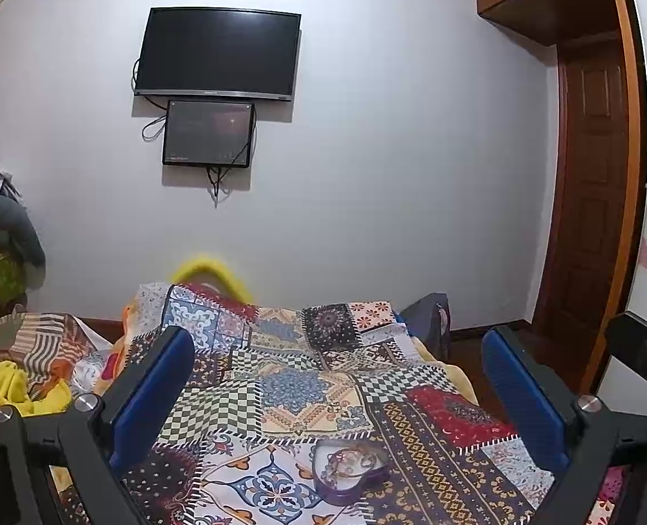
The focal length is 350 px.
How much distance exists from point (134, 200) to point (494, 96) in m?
2.048

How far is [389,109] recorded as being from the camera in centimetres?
160.1

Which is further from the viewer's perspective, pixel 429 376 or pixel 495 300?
pixel 495 300

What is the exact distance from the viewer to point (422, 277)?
1.875 m

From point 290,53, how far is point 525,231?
70.02 inches

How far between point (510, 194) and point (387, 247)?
89.1 centimetres

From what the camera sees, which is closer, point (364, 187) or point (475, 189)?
point (364, 187)

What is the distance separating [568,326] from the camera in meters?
1.764

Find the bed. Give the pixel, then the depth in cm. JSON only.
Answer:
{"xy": [315, 409], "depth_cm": 52.7}

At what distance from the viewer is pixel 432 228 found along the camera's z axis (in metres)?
1.814

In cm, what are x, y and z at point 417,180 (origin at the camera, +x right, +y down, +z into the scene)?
(48.9, -42.2, 172.7)

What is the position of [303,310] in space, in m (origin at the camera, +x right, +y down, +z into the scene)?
(-0.063, 0.153, 1.087)

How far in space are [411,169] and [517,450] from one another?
4.979ft

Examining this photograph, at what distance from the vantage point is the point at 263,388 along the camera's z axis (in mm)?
565

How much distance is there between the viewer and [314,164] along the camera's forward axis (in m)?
1.593

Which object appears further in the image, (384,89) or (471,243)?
(471,243)

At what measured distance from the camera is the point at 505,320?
2.143 m

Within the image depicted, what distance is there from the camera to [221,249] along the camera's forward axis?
5.229 ft
